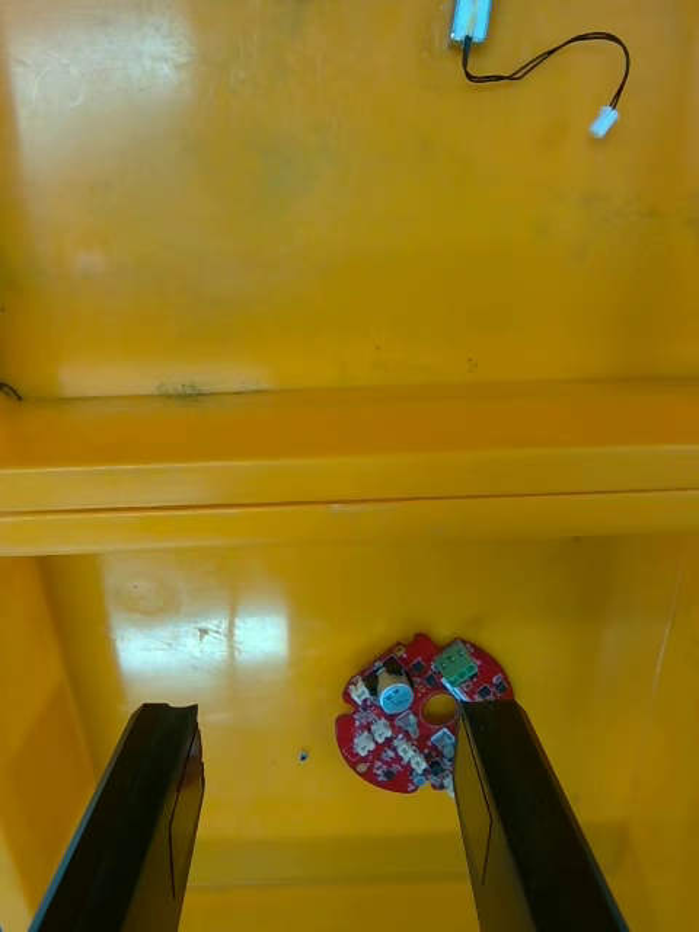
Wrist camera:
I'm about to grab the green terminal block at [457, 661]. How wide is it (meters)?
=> ~0.02 m.
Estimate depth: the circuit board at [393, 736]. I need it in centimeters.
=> ~28 cm.
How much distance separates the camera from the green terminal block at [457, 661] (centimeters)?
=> ~27 cm.
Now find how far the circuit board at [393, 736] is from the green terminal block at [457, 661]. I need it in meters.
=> ~0.05 m.
